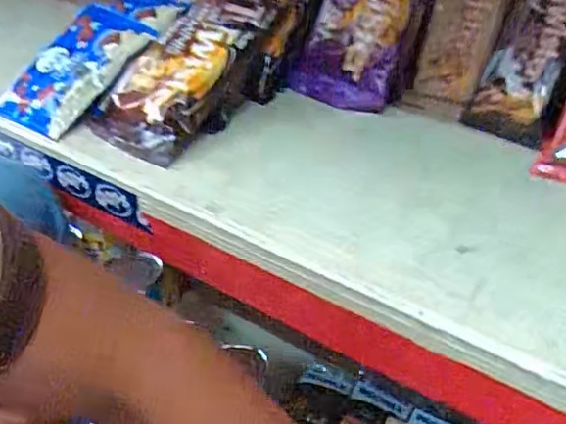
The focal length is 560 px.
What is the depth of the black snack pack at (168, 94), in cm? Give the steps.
Edges: (220, 9), (102, 139)
Physical span ≈ 15.3 cm
Span in the image = √((220 − 102)² + (139 − 9)²) = 176 px
Depth = focal length × physical span ÷ span in the image = 560 × 15.3 ÷ 176 = 48.7 cm
